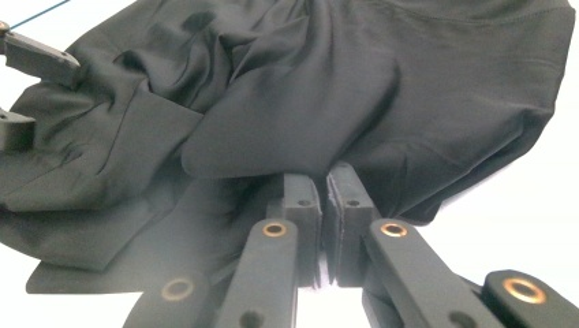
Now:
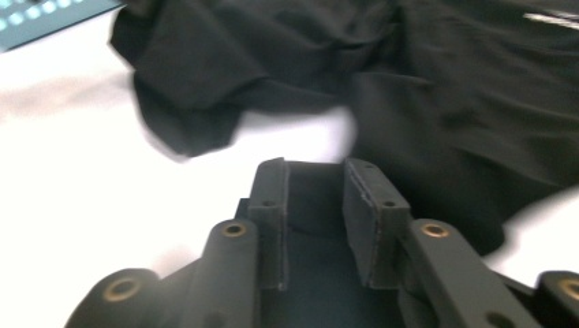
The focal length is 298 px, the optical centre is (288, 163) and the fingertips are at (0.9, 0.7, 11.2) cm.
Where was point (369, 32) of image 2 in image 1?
[273, 24]
